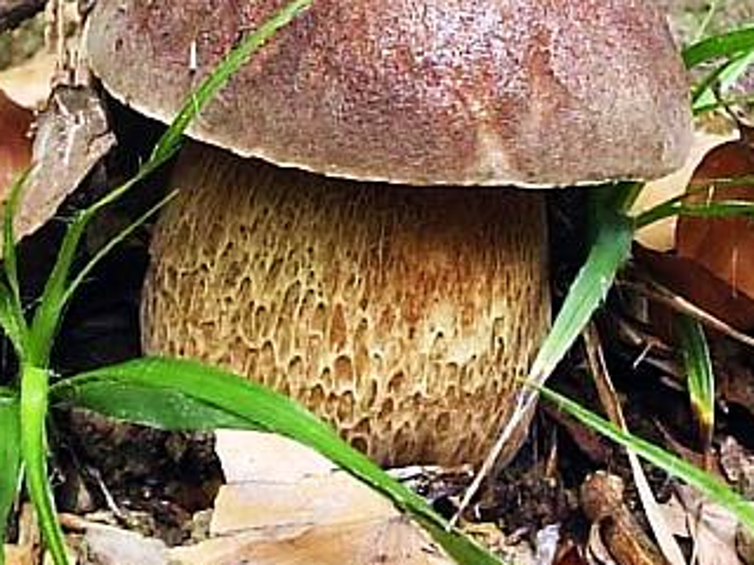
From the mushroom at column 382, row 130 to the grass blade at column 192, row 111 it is 2.9 cm.
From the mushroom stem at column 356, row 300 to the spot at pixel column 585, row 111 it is 5.4 cm.
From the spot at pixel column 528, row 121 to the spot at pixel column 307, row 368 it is 6.1 cm.
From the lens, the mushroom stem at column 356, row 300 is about 37.4 cm away.
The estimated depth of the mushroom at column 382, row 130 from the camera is 34.1 cm.
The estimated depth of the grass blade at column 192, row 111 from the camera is 33.6 cm.
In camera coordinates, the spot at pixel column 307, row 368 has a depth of 37.5 cm.
